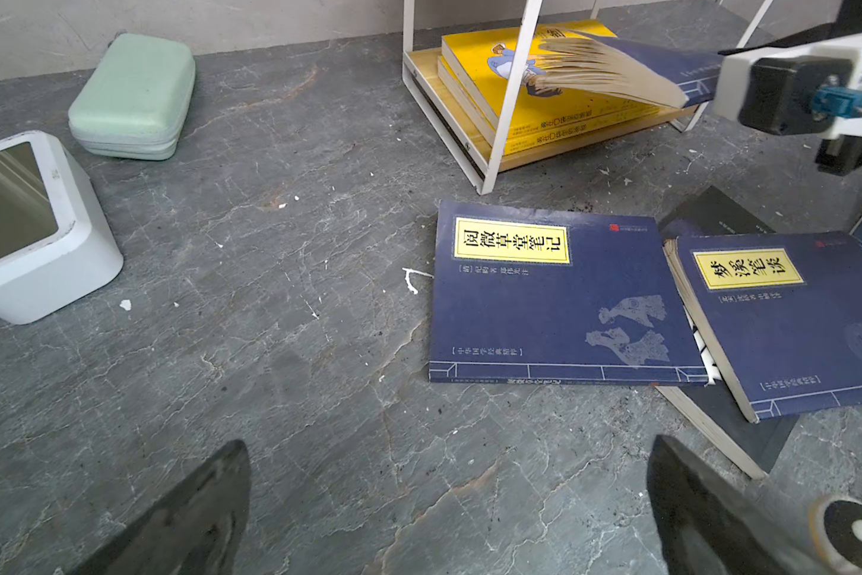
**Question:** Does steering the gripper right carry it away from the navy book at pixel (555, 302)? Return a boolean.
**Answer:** False

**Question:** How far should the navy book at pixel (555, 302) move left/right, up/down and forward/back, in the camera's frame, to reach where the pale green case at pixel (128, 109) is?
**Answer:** 14.3 inches to the left, 5.9 inches up, 1.7 inches forward.

